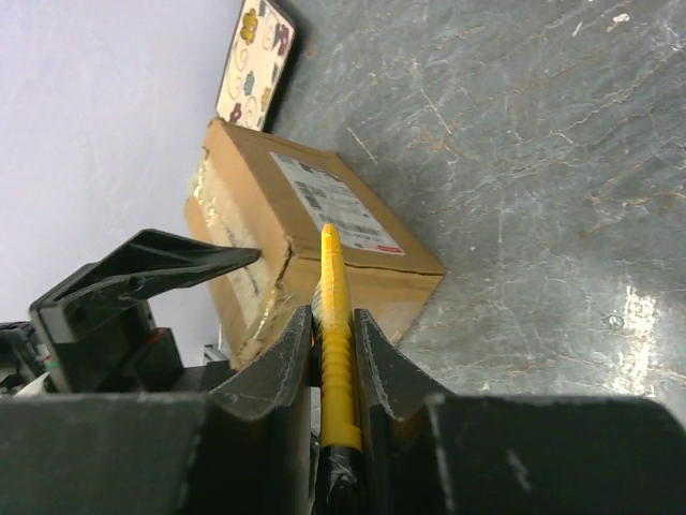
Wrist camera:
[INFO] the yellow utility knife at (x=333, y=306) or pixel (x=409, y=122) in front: the yellow utility knife at (x=333, y=306)
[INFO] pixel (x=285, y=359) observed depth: 9.6 centimetres
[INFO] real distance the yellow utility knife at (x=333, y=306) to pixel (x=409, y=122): 27.3 centimetres
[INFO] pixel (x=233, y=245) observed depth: 31.2 centimetres
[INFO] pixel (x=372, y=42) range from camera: 40.7 centimetres
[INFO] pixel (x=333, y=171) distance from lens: 39.2 centimetres
